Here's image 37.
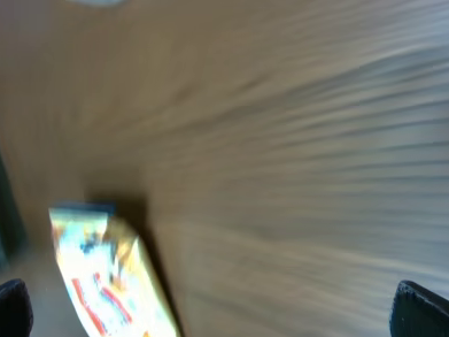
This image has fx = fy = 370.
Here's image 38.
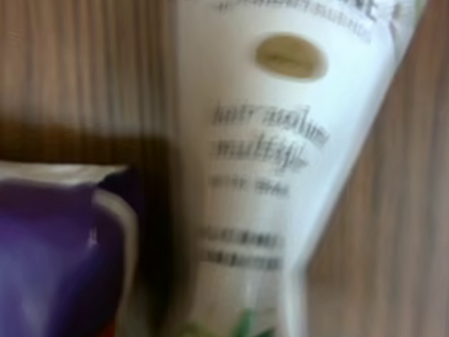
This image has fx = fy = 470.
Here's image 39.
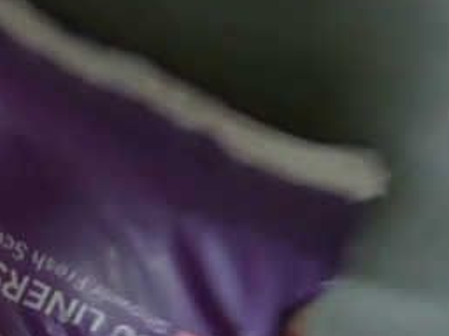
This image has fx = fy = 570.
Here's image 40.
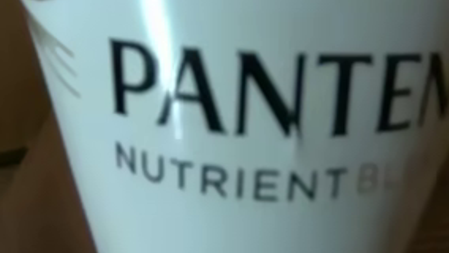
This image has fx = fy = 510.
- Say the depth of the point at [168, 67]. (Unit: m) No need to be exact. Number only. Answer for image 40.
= 0.05
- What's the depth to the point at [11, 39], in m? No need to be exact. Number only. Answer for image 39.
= 0.11
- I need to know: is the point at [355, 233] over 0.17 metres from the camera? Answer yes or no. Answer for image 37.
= yes
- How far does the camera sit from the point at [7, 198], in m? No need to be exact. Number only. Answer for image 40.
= 0.75
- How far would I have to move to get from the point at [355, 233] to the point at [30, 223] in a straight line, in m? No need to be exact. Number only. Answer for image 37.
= 0.57
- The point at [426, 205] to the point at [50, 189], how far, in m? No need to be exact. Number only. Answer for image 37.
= 0.49
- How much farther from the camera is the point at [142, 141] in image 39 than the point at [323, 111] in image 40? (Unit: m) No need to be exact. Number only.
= 0.07
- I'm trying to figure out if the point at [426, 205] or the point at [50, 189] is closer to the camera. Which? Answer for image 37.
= point at [426, 205]
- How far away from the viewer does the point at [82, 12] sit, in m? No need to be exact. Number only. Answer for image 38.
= 0.13
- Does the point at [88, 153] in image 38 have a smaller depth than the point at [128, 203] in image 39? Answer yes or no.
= no
